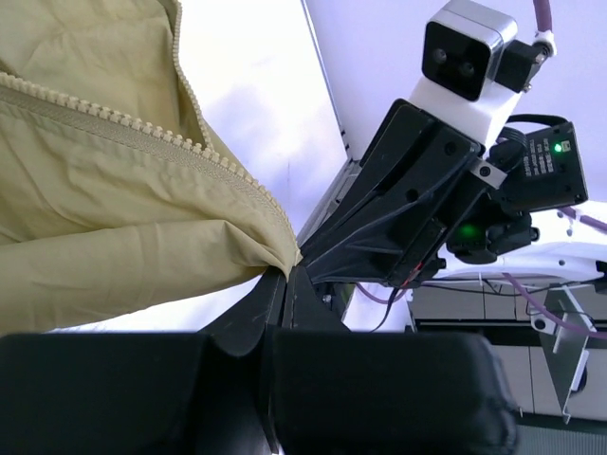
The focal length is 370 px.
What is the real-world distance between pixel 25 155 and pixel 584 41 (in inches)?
27.56

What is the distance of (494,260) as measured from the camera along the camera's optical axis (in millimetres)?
350

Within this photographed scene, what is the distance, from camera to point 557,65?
0.568 m

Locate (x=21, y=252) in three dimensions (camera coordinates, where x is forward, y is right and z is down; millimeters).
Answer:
(156, -120, 9)

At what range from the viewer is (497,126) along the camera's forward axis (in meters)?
0.224

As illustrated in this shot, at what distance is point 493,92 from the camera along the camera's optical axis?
0.220 m

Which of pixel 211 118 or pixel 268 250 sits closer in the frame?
pixel 268 250

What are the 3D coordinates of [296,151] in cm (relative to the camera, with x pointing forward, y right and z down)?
(50.1, -1.0, -10.7)

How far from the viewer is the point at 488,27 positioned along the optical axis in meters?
0.196

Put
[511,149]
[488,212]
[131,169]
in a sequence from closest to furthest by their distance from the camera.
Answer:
[131,169], [511,149], [488,212]

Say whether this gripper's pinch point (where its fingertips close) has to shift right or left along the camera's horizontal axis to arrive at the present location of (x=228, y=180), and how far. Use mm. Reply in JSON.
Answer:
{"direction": "left", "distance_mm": 30}

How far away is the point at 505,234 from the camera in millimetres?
341

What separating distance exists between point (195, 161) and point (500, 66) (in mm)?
176

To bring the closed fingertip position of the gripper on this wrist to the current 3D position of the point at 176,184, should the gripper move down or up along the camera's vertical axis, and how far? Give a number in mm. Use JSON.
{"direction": "up", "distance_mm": 38}

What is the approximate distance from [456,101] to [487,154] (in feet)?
0.224

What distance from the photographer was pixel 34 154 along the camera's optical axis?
16.7 cm

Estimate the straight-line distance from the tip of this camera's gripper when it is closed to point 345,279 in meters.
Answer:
0.088

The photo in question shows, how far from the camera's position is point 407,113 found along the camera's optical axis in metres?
0.223

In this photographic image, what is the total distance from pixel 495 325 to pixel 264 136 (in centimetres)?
284.9

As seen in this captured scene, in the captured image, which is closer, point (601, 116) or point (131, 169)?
point (131, 169)

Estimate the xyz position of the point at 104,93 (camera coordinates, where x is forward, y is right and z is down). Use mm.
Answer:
(210, -113, -78)

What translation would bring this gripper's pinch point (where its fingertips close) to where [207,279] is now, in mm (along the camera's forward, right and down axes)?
(13, -36, 4)

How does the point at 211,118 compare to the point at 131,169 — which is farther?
the point at 211,118

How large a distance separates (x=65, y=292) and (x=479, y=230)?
316 millimetres

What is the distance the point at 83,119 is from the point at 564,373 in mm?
915

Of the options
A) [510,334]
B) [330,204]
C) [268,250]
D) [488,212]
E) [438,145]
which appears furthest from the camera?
[510,334]

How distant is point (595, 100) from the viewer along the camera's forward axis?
1.899ft
